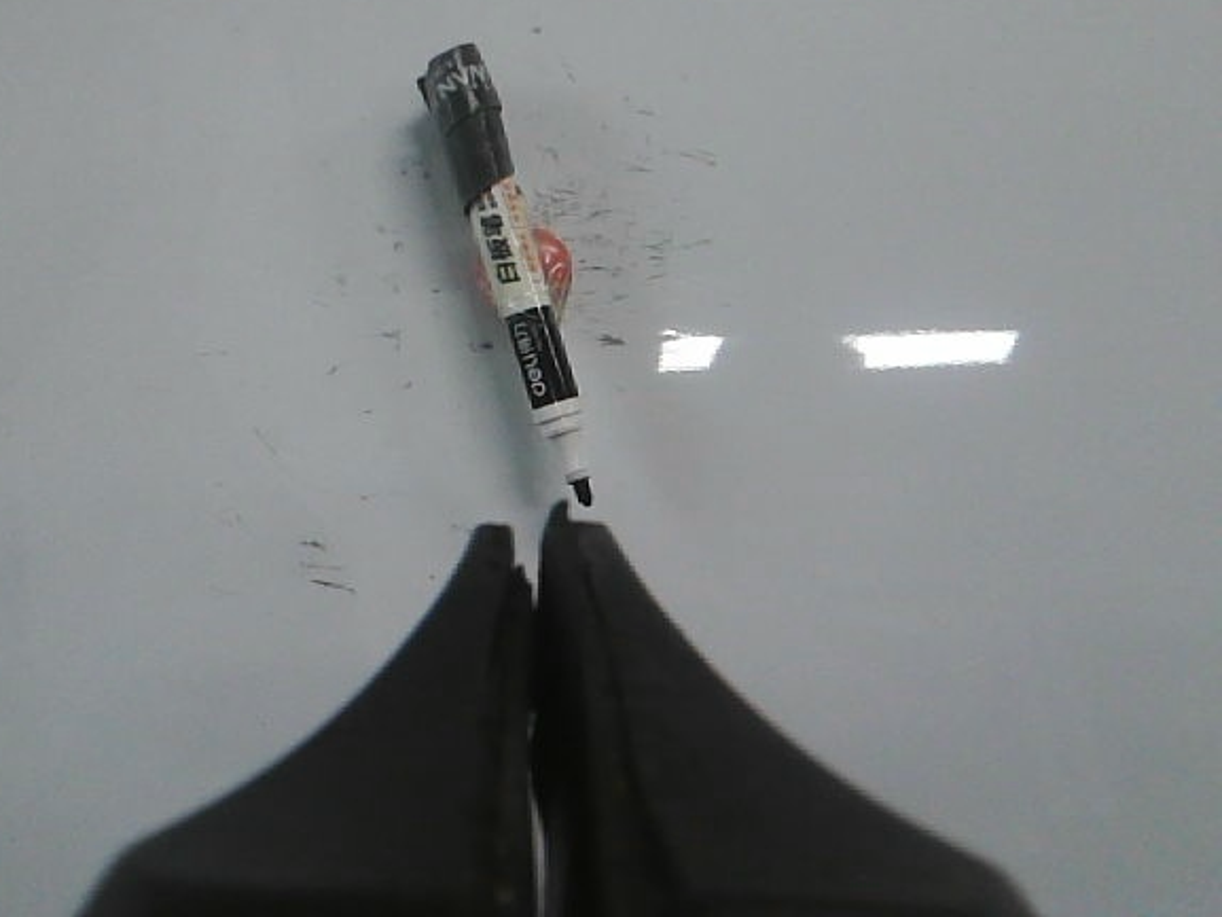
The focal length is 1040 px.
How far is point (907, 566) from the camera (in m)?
0.32
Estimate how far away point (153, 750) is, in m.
0.33
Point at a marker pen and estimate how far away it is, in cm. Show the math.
Pixel: (456, 90)
Edge pixels: (445, 53), (581, 447)
Size in the image = √((581 - 445)² + (447 - 53)²) = 417 px
Physical size ≈ 12.1 cm
Depth = focal length × physical size / size in the image = 1040 × 12.1 / 417 = 30.2 cm
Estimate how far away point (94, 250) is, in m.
0.33
